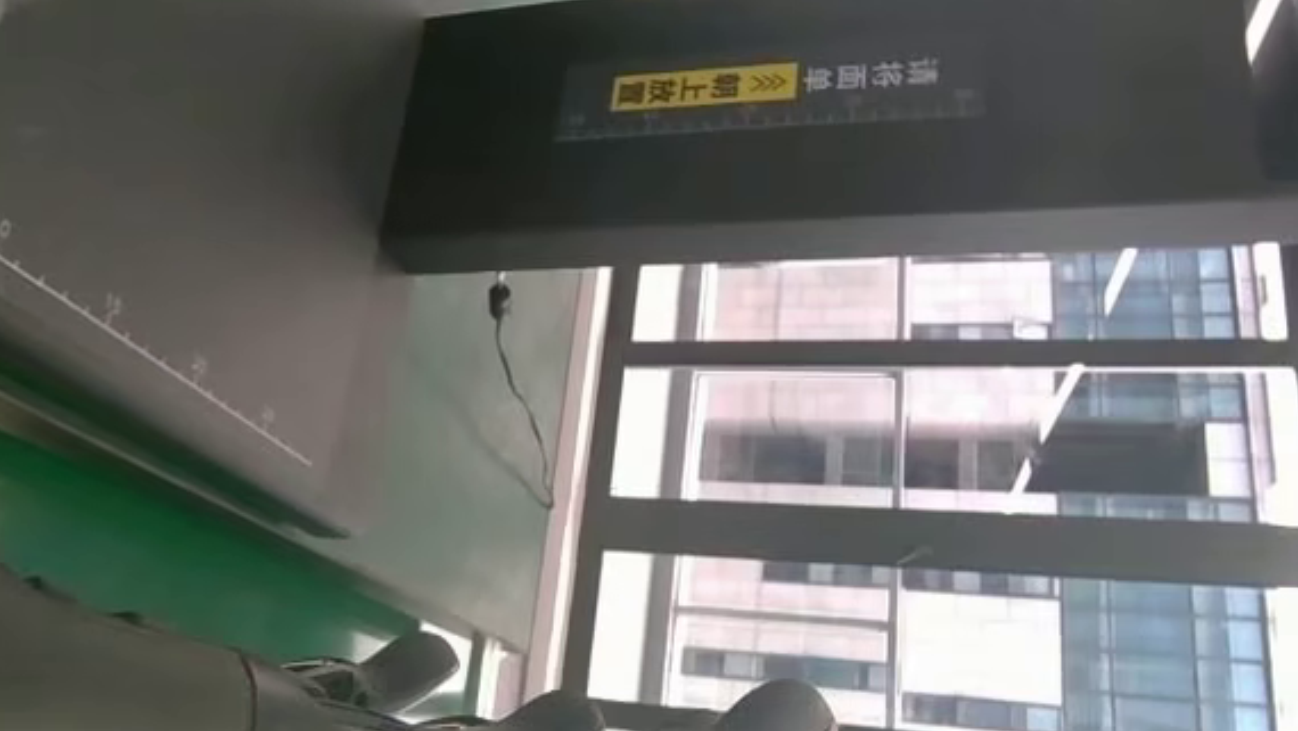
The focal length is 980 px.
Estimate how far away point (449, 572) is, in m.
0.68
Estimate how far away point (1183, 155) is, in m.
0.40
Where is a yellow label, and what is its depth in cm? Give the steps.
Position in the image: (713, 87)
Endpoints: (612, 95), (798, 81)
Size in the image = √((798 - 612)² + (95 - 81)²) = 187 px
True size ≈ 9.1 cm
Distance from the camera = focal length × true size / size in the image = 980 × 9.1 / 187 = 47.7 cm
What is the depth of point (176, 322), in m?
0.36
